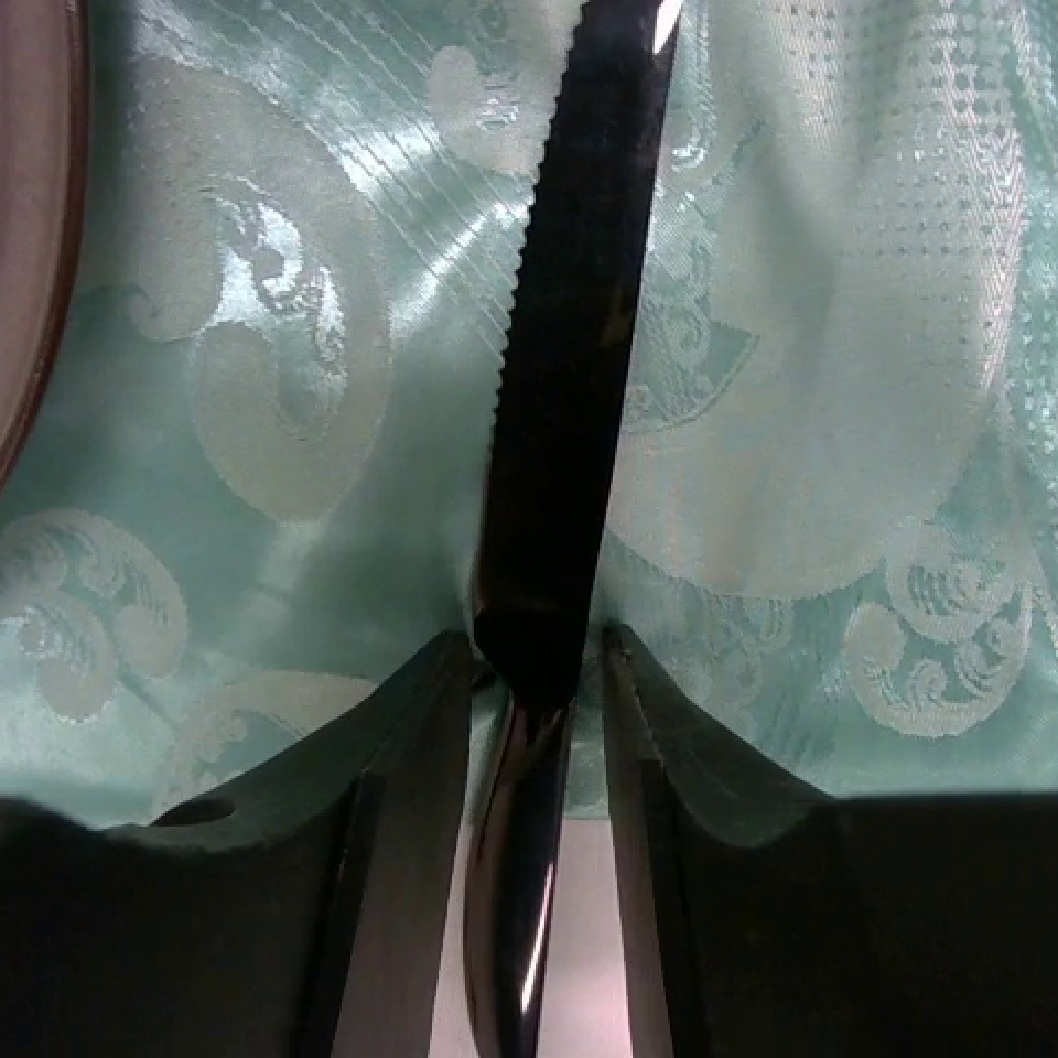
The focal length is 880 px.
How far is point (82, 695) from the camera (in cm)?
14.9
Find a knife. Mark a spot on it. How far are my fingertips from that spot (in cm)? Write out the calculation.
Where the fingertips would meet: at (535, 648), depth ≈ 14.9 cm
Knife: at (589, 221), depth ≈ 11.8 cm
Ahead = object depth − fingertip depth = 11.8 − 14.9 = -3.1 cm
Right of the fingertips ≈ 0.8 cm
Down from the fingertips ≈ -6.2 cm
Straight-line distance = √(ahead² + right² + down²) = √((-3.1)² + 0.8² + (-6.2)²) = 7.0 cm
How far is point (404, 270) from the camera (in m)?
0.123
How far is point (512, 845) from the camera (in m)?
0.153
